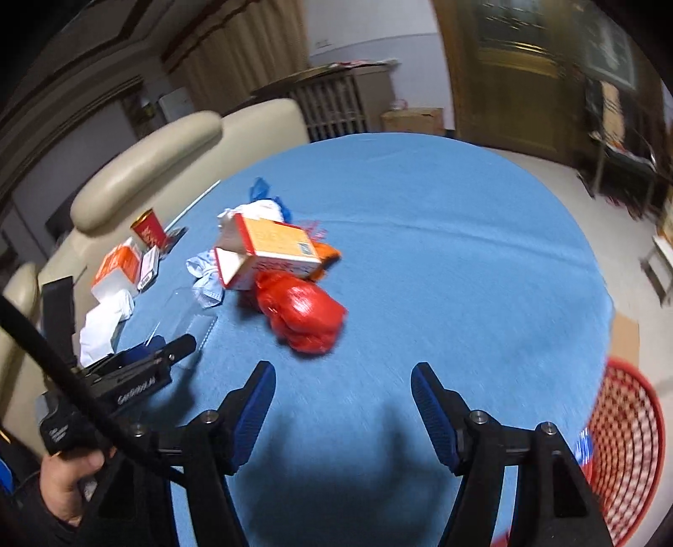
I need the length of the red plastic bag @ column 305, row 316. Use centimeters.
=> About 8.3 centimeters, I think.
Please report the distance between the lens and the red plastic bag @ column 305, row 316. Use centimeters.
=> Roughly 18.6 centimeters.
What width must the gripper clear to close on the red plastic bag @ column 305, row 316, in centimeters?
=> roughly 5.0 centimeters
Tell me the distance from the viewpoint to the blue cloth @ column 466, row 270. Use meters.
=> The depth is 0.226 meters.
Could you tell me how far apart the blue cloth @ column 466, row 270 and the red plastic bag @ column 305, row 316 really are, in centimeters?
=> Around 15.6 centimeters.
